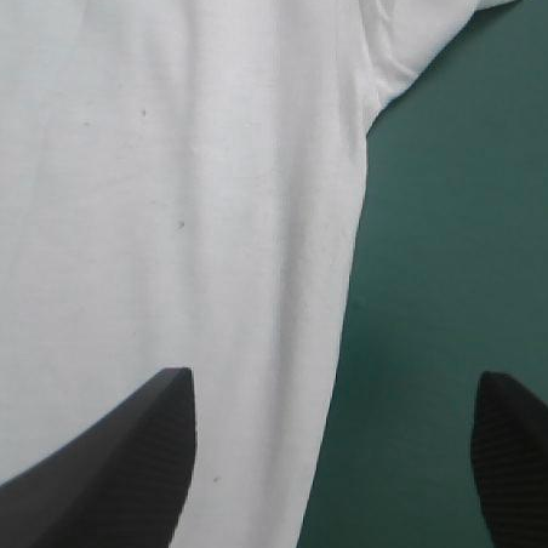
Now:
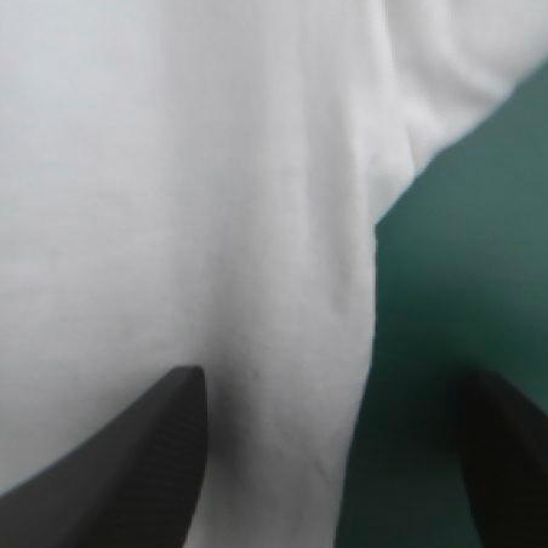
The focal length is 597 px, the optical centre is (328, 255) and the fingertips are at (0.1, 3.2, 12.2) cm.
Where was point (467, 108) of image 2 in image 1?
[400, 82]
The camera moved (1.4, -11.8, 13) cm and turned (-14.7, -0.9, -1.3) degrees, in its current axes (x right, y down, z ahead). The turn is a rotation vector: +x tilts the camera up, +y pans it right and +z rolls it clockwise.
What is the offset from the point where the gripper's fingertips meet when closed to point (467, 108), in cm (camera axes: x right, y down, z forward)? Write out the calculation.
In image 1: (400, 82)
Lens distortion: small
Without the rotation = (400, 82) rotated by (14.7, 0.9, 1.3) degrees = (425, -100)
Parallax in y = -100 − 108 = -208 px
Pixels from centre = -100 − 255 = -355 px
Depth = (focal length × move down − pixels from centre × move ahead) / parallax = (597 × (-11.8) − (-355) × 13) / (-208) = (-7044.6 − (-4615)) / (-208) = -2429.6 / (-208) = 11.7 cm
Right of the camera = (x − centre x) × depth / focal length = (467 − 328) × 11.7 / 597 = 2.7 cm
Down from the camera = (y − centre y) × depth / focal length = (108 − 255) × 11.7 / 597 = -2.9 cm
Offset = (right, down, depth) − fingertips = (2.7, -2.9, 11.7) − (0.1, 3.2, 12.2) = (2.6, -6.1, -0.5) cm
Is that point where the fingertips would close? no
